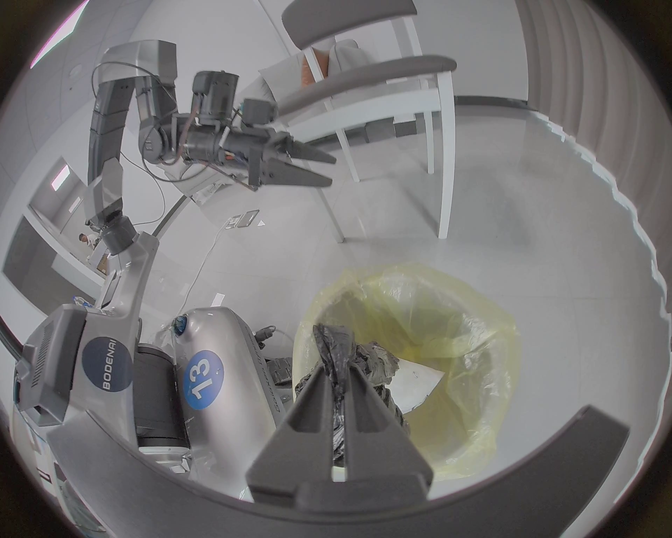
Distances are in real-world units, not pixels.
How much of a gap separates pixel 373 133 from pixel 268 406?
143.2 centimetres

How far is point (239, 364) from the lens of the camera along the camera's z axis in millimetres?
236

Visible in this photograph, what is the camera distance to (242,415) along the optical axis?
18.4 cm

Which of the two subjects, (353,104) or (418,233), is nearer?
(353,104)

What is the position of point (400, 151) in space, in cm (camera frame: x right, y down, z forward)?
(33.7, -60.1, 79.3)

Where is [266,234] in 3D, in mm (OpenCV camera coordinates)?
(-327, -172, 828)

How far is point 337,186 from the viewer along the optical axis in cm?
82.1

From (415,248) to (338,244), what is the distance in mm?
250

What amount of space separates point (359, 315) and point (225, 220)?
131.2 centimetres

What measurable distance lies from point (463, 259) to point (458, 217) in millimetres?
156

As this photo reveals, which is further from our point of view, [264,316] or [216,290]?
[216,290]

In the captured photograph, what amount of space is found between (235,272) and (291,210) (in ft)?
1.305

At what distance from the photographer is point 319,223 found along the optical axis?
28.03 inches

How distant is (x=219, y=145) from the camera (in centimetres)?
16.5

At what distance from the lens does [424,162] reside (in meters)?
0.681

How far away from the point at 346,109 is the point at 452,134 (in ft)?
0.655

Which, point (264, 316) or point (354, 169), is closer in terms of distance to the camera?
point (264, 316)

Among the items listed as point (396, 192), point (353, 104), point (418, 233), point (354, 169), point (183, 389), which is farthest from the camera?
point (354, 169)

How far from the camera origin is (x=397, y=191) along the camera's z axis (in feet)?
2.101

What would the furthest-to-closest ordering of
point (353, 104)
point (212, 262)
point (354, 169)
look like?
point (212, 262), point (354, 169), point (353, 104)

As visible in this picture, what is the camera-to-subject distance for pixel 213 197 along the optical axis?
1.756m

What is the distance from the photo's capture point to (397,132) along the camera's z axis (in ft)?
2.933

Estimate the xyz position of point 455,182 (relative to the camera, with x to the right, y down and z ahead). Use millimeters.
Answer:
(447, -324, 557)
